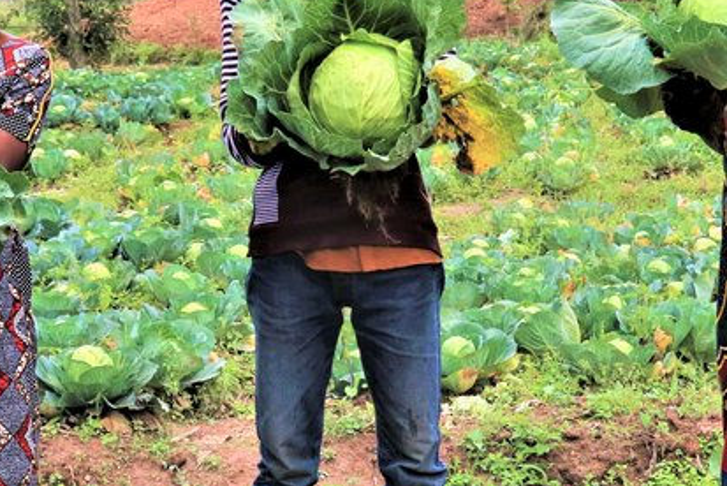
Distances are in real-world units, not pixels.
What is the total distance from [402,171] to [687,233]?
5619 millimetres

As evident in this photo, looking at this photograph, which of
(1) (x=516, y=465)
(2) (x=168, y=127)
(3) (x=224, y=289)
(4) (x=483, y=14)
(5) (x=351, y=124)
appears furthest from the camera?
(4) (x=483, y=14)

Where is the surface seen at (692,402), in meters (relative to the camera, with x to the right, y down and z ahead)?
(1.33, 0.65, 5.63)

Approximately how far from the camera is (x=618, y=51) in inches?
114

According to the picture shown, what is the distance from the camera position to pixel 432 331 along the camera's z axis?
305 cm

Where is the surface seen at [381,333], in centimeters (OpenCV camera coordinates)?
(4, 20, 302)

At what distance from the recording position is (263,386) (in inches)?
121

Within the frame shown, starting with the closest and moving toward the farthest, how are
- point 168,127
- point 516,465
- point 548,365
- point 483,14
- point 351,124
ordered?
point 351,124 → point 516,465 → point 548,365 → point 168,127 → point 483,14

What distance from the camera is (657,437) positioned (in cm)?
525

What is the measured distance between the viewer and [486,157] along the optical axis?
296cm

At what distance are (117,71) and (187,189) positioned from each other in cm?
1160

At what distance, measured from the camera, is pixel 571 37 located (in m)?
2.94

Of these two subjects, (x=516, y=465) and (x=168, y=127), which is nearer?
(x=516, y=465)

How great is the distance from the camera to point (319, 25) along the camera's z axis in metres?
2.84

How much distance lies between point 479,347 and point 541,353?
52cm

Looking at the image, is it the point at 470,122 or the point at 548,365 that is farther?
the point at 548,365

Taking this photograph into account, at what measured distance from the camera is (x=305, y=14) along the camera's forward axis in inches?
112

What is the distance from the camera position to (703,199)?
967 cm

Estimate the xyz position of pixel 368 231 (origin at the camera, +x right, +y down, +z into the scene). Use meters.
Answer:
(0.01, -0.02, 2.93)

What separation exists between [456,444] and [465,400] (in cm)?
44

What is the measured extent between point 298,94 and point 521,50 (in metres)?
16.5

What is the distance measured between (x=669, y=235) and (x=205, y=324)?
3.02m

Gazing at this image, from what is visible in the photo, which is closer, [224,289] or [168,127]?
[224,289]
